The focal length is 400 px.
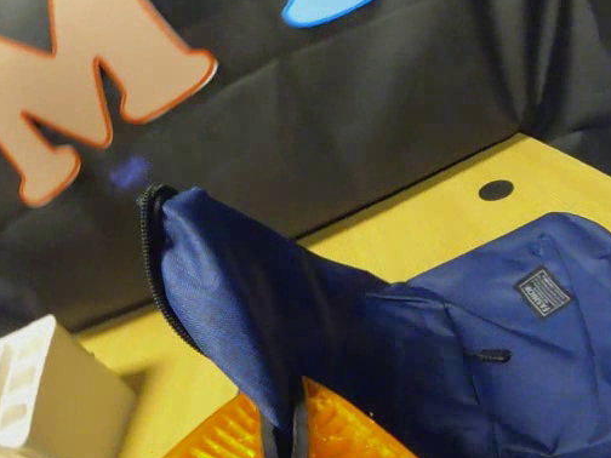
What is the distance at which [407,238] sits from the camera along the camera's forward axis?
1.234 ft

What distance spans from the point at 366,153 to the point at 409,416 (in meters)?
0.28

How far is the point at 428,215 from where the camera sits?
0.39 metres

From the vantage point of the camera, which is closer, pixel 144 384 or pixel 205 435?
pixel 205 435

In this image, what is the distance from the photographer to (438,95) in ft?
1.15

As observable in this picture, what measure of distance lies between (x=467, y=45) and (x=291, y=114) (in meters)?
0.20

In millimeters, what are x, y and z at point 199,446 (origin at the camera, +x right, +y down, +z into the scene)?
(-29, 69, 89)

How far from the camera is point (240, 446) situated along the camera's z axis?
91 mm

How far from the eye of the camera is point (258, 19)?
0.29 metres

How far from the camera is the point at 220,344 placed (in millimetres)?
106

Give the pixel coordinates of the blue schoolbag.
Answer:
[554, 358]

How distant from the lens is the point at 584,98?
33.7cm

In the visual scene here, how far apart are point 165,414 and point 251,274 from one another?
341 millimetres

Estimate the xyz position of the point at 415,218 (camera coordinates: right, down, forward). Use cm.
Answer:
(11.4, -1.2, 39.1)

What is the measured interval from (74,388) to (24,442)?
3.63 inches

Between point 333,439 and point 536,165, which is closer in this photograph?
point 333,439

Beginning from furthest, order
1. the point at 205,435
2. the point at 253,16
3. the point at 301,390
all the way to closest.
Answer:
the point at 253,16
the point at 301,390
the point at 205,435

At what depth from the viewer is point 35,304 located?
46.4 cm
